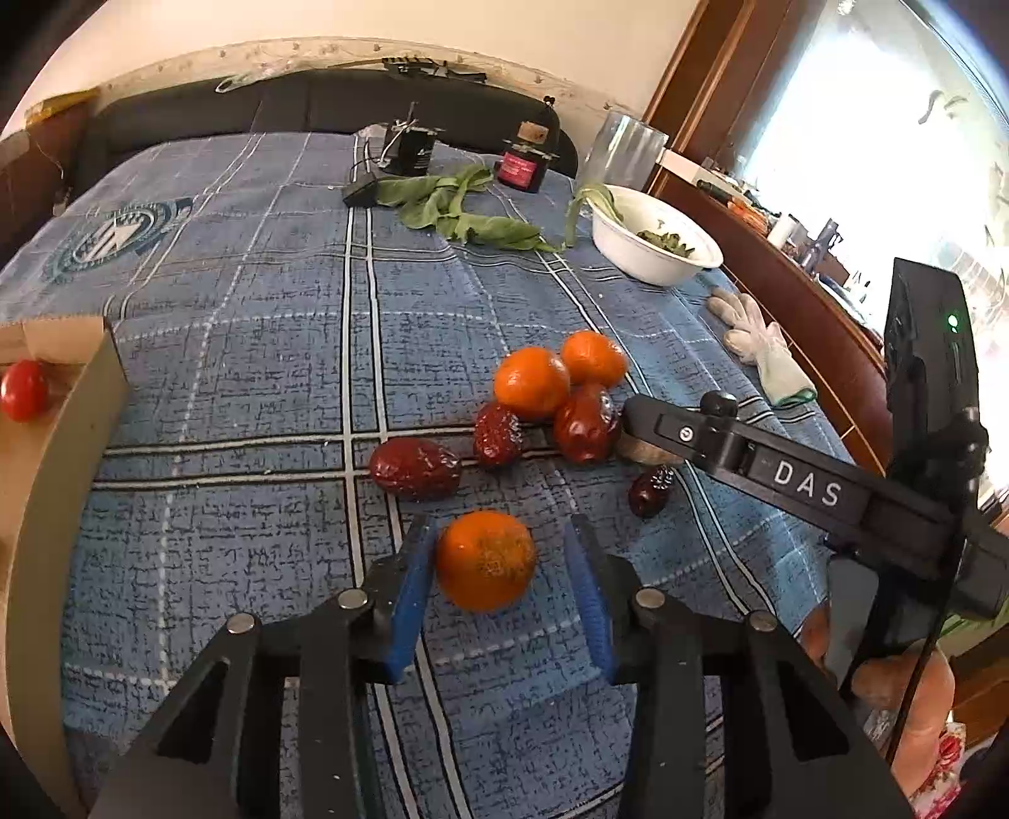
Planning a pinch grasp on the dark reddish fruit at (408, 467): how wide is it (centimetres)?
2.1cm
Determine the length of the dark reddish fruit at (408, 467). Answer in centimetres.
3.2cm
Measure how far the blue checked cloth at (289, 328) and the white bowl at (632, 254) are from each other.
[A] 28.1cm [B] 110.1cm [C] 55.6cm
[A]
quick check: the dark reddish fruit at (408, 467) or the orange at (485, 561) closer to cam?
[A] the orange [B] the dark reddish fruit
[A]
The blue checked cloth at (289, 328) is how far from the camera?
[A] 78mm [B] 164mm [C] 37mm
[B]
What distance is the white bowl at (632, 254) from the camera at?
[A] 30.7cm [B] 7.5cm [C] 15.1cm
[A]
